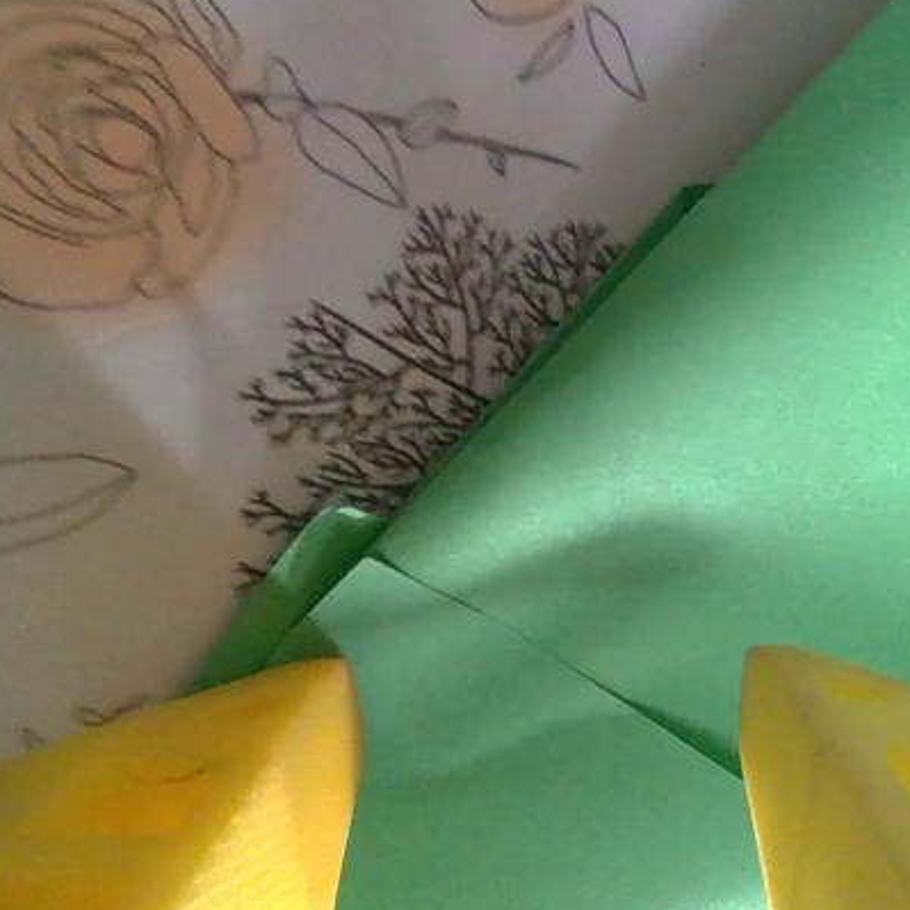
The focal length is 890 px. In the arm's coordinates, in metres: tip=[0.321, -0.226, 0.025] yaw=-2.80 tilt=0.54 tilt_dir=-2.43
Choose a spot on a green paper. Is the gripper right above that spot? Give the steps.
Green paper: pixel (833, 432)
Going straight down, the gripper lands at: (514, 660)
Error right in the picture ~ 0.043 m
Error up in the picture ~ 0.020 m
Picture right, in the arm's axes = (cos(yaw), sin(yaw)) = (cos(-2.80), sin(-2.80)) = (-0.942, -0.335)
Picture up, in the arm's axes = (-sin(yaw), cos(yaw)) = (0.335, -0.942)
Move = error right * picture right + error up * picture up = 0.043 * (-0.942, -0.335) + 0.020 * (0.335, -0.942) = (-0.034, -0.033) m
New position = tip + move = (0.321, -0.226) + (-0.034, -0.033) = (0.287, -0.259) m
Distance to move = sqrt((-0.034)**2 + (-0.033)**2) = 0.047 m
Lined up (within 0.02 m)? 0.047 >= 0.02, so no
